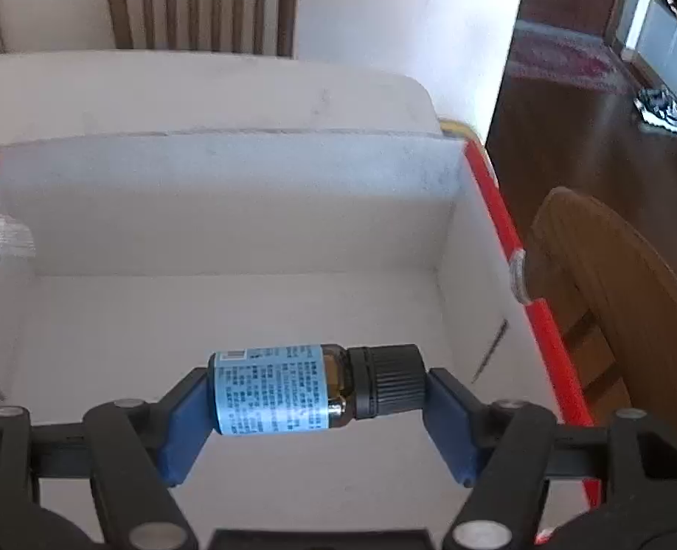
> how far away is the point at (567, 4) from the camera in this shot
245 centimetres
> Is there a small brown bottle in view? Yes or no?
Yes
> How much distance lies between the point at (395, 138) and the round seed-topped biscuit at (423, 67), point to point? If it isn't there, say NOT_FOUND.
NOT_FOUND
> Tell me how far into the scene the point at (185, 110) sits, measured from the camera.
48 centimetres
